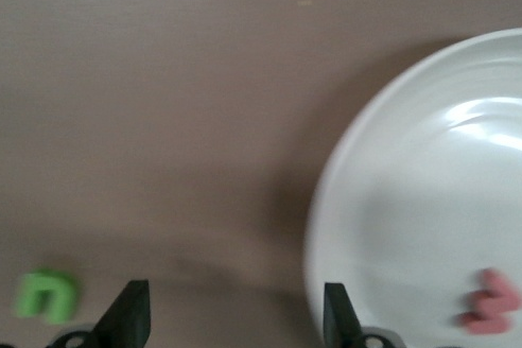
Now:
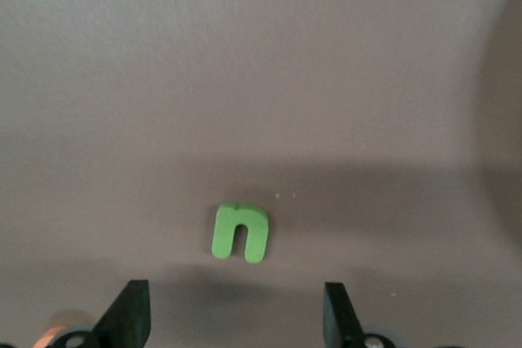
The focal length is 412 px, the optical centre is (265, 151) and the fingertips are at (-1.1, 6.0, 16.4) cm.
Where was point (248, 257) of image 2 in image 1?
[48, 320]
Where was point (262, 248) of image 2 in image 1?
[66, 313]
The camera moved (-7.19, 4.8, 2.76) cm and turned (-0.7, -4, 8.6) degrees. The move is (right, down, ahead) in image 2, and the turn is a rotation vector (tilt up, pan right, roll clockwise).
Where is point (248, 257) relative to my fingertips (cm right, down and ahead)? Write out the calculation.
Match in image 1: (48, 320)
Lens distortion: small
Without the rotation = (48, 320) rotated by (0.7, 4, -8.6) degrees = (110, 336)
Shift in x = 110 − 248 = -138 px
Pixels from centre = 110 − 265 = -155 px
Depth = (focal length × move right − pixels from centre × move ahead) ÷ shift = (412 × (-7.19) − (-155) × 2.76) ÷ (-138) = (-2962.28 − (-427.8)) ÷ (-138) = -2534.48 ÷ (-138) = 18.4 cm
Right of the camera = (x − centre x) × depth ÷ focal length = (248 − 265) × 18.4 ÷ 412 = -0.8 cm
Down from the camera = (y − centre y) × depth ÷ focal length = (257 − 151) × 18.4 ÷ 412 = 4.7 cm
From the fingertips = (right, down, depth) − fingertips = (-0.8, 4.7, 18.4) − (-1.1, 6.0, 16.4) = (0.3, -1.3, 2.0) cm
Between the fingers? no
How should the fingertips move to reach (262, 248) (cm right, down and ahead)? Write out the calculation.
Match in image 1: (66, 313)
Lens distortion: small
Without the rotation = (66, 313) rotated by (0.7, 4, -8.6) degrees = (126, 328)
Shift in x = 126 − 262 = -136 px
Pixels from centre = 126 − 265 = -139 px
Depth = (focal length × move right − pixels from centre × move ahead) ÷ shift = (412 × (-7.19) − (-139) × 2.76) ÷ (-136) = (-2962.28 − (-383.64)) ÷ (-136) = -2578.64 ÷ (-136) = 19.0 cm
Right of the camera = (x − centre x) × depth ÷ focal length = (262 − 265) × 19.0 ÷ 412 = -0.1 cm
Down from the camera = (y − centre y) × depth ÷ focal length = (248 − 151) × 19.0 ÷ 412 = 4.5 cm
From the fingertips = (right, down, depth) − fingertips = (-0.1, 4.5, 19.0) − (-1.1, 6.0, 16.4) = (1.0, -1.5, 2.6) cm
Between the fingers? no
